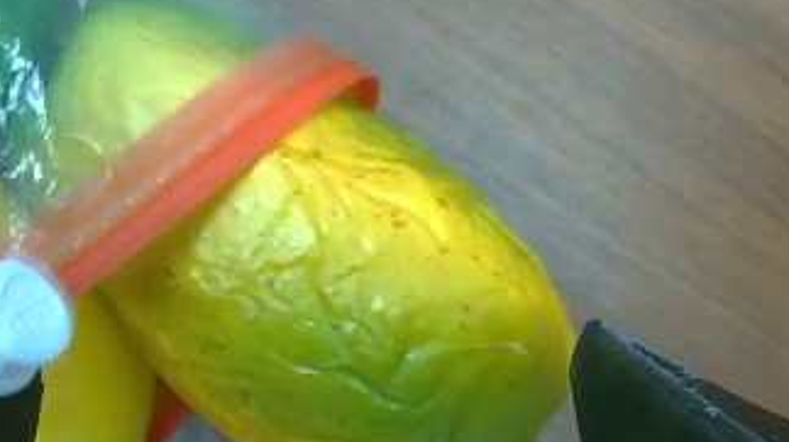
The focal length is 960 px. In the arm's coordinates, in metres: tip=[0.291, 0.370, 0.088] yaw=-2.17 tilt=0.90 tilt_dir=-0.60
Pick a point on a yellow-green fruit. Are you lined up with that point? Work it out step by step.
Yellow-green fruit: at (343, 326)
Spot straight below the gripper: (303, 347)
Error right in the image: about 0.006 m
Error up in the image: about 0.003 m
Image right, in the arm's axes = (cos(yaw), sin(yaw)) = (cos(-2.17), sin(-2.17)) = (-0.564, -0.826)
Image up, in the arm's axes = (-sin(yaw), cos(yaw)) = (0.826, -0.564)
Move = error right * image right + error up * image up = 0.006 * (-0.564, -0.826) + 0.003 * (0.826, -0.564) = (-0.001, -0.007) m
Goal = tip + move = (0.291, 0.370) + (-0.001, -0.007) = (0.290, 0.363) m
Distance to move = sqrt((-0.001)^2 + (-0.007)^2) = 0.007 m
Lined up (within 0.02 m)? 0.007 < 0.02, so yes
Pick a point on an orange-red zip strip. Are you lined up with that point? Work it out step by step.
Orange-red zip strip: at (196, 157)
Spot straight below the gripper: (303, 347)
Error right in the image: about -0.016 m
Error up in the image: about 0.029 m
Image right, in the arm's axes = (cos(yaw), sin(yaw)) = (cos(-2.17), sin(-2.17)) = (-0.564, -0.826)
Image up, in the arm's axes = (-sin(yaw), cos(yaw)) = (0.826, -0.564)
Move = error right * image right + error up * image up = -0.016 * (-0.564, -0.826) + 0.029 * (0.826, -0.564) = (0.033, -0.003) m
Goal = tip + move = (0.291, 0.370) + (0.033, -0.003) = (0.324, 0.367) m
Distance to move = sqrt(0.033^2 + (-0.003)^2) = 0.033 m
Lined up (within 0.02 m)? 0.033 >= 0.02, so no
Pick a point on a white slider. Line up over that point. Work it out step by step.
White slider: at (13, 323)
Spot straight below the gripper: (303, 347)
Error right in the image: about -0.036 m
Error up in the image: about 0.005 m
Image right, in the arm's axes = (cos(yaw), sin(yaw)) = (cos(-2.17), sin(-2.17)) = (-0.564, -0.826)
Image up, in the arm's axes = (-sin(yaw), cos(yaw)) = (0.826, -0.564)
Move = error right * image right + error up * image up = -0.036 * (-0.564, -0.826) + 0.005 * (0.826, -0.564) = (0.024, 0.027) m
Goal = tip + move = (0.291, 0.370) + (0.024, 0.027) = (0.315, 0.397) m
Distance to move = sqrt(0.024^2 + 0.027^2) = 0.036 m
Lined up to begin with (within 0.02 m)? 0.036 >= 0.02, so no
